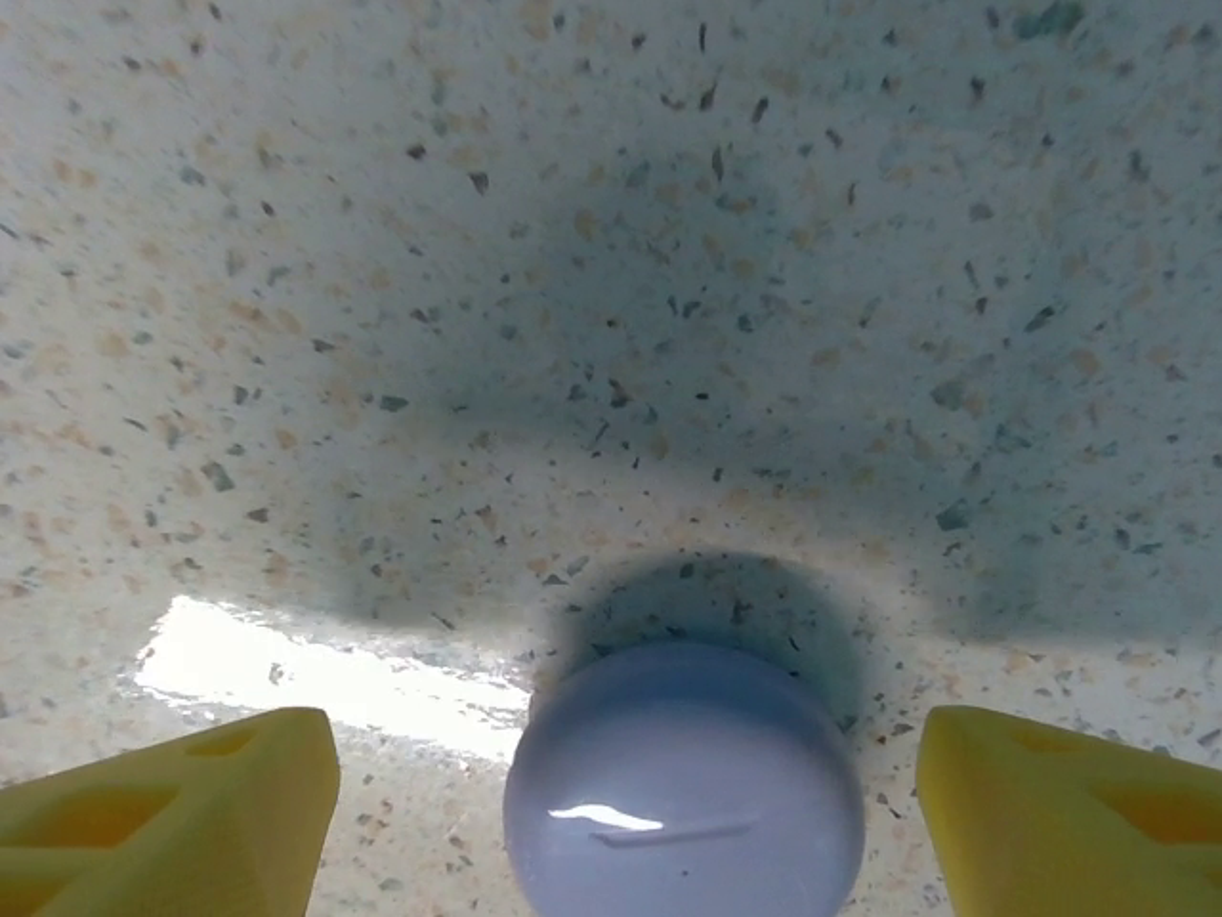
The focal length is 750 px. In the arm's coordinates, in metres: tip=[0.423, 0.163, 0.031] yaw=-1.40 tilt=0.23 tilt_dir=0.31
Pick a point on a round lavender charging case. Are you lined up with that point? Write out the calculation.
Round lavender charging case: at (680, 782)
Where the gripper would land: (624, 743)
Error right in the picture ~ 0.007 m
Error up in the picture ~ -0.004 m
Picture right, in the arm's axes = (cos(yaw), sin(yaw)) = (cos(-1.40), sin(-1.40)) = (0.170, -0.985)
Picture up, in the arm's axes = (-sin(yaw), cos(yaw)) = (0.985, 0.170)
Move = error right * picture right + error up * picture up = 0.007 * (0.170, -0.985) + (-0.004) * (0.985, 0.170) = (-0.003, -0.008) m
Target = tip + move = (0.423, 0.163) + (-0.003, -0.008) = (0.420, 0.155) m
Distance to move = sqrt((-0.003)**2 + (-0.008)**2) = 0.009 m
Lined up (within 0.02 m)? 0.009 < 0.02, so yes
